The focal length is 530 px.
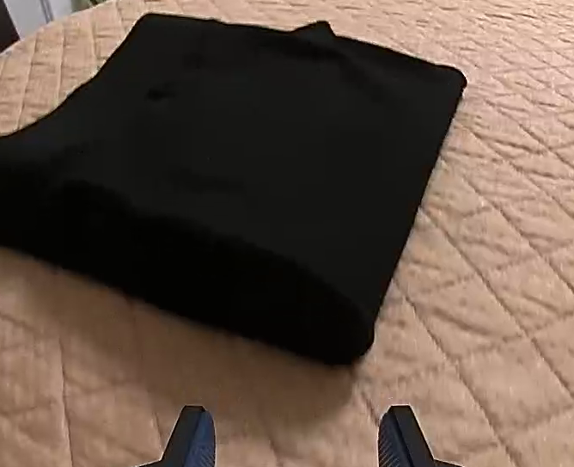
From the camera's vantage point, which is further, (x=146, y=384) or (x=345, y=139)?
(x=345, y=139)

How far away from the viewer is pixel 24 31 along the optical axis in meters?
1.399

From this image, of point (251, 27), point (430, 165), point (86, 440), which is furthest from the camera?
point (251, 27)

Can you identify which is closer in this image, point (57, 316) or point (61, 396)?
point (61, 396)

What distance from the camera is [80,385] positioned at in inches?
5.94

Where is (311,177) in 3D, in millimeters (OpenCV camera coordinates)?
(9, -21, 196)

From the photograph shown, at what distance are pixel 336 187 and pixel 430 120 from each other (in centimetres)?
7.3

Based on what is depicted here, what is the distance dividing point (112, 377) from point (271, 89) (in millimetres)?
158

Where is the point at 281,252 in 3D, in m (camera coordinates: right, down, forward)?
(-0.002, 0.006, 0.158)

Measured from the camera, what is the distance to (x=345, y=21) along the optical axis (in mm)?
395

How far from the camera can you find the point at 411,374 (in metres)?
0.144

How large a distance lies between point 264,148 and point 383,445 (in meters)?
0.135

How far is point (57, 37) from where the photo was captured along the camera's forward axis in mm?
446

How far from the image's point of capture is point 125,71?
0.287m

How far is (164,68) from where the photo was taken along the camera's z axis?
28.4 cm

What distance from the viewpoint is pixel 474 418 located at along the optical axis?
0.429 ft

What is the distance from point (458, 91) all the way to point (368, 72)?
0.049 metres

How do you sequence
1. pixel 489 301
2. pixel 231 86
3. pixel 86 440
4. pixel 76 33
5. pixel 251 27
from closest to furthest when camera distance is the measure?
1. pixel 86 440
2. pixel 489 301
3. pixel 231 86
4. pixel 251 27
5. pixel 76 33

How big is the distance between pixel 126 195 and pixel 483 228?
131 mm

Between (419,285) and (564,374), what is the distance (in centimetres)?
5.6

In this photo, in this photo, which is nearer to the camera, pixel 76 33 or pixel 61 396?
pixel 61 396

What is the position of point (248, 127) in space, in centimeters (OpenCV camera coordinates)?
(-1.6, -4.6, 22.5)

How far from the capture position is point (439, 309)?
161mm
